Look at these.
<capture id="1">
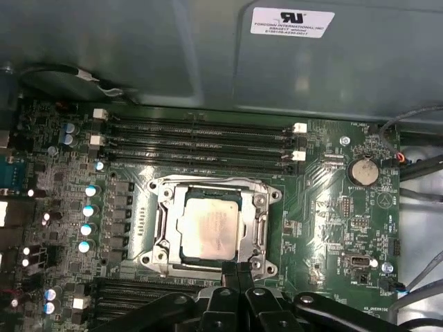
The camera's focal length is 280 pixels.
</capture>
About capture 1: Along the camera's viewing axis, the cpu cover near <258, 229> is 202 millimeters out.
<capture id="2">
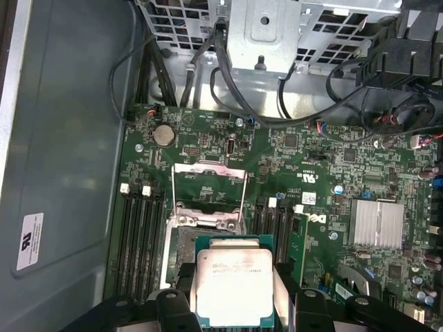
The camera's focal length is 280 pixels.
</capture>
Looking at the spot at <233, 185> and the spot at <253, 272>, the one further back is the spot at <233, 185>.
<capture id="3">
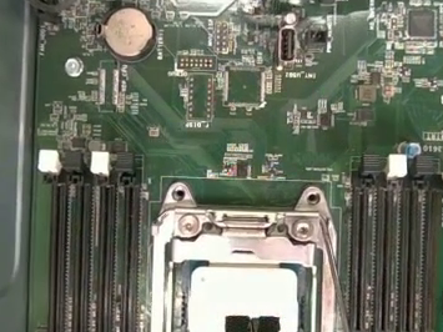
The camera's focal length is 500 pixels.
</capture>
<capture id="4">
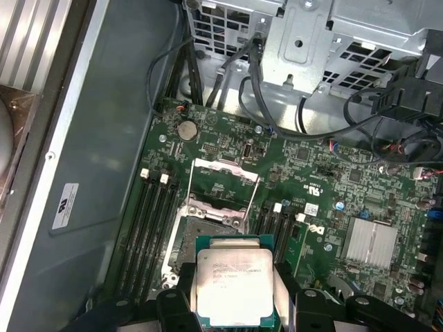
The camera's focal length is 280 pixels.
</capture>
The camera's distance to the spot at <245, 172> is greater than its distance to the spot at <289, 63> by 76 millimeters.
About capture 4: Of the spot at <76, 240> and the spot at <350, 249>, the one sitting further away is the spot at <350, 249>.
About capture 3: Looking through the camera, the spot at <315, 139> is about 206 millimeters away.
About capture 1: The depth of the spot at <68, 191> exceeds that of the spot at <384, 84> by 57 millimeters.
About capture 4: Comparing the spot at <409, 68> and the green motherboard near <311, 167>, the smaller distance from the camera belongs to the spot at <409, 68>.
